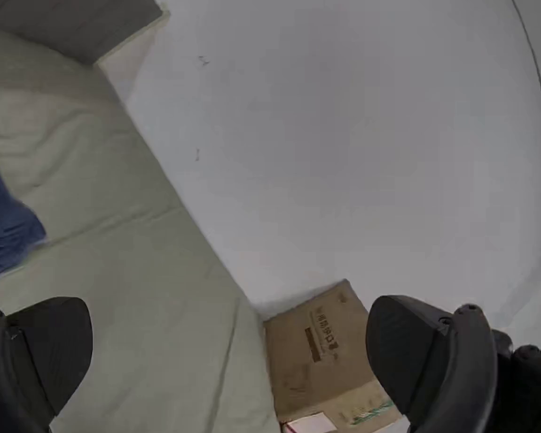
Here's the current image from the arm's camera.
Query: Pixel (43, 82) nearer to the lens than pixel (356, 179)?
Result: Yes
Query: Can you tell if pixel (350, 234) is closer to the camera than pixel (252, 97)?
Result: No
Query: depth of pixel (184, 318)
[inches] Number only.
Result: 24.7
